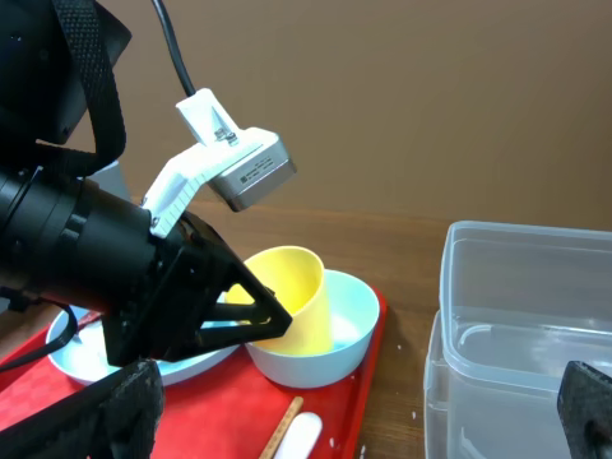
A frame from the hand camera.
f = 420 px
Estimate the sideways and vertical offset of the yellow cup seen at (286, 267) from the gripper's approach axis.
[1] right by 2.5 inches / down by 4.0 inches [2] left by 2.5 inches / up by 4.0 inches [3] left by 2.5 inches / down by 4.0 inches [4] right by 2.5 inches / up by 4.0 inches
3
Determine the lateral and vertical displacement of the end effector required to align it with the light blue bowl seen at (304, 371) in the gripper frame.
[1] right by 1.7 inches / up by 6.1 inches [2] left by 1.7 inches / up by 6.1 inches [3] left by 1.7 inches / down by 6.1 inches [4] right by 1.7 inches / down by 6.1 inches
3
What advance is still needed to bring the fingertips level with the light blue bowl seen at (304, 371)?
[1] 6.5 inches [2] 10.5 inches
1
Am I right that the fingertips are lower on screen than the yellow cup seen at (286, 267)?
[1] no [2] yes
2
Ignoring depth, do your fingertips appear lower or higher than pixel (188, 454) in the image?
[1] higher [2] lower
1
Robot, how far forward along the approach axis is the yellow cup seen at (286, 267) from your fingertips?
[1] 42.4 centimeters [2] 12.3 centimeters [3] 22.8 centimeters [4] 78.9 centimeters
3
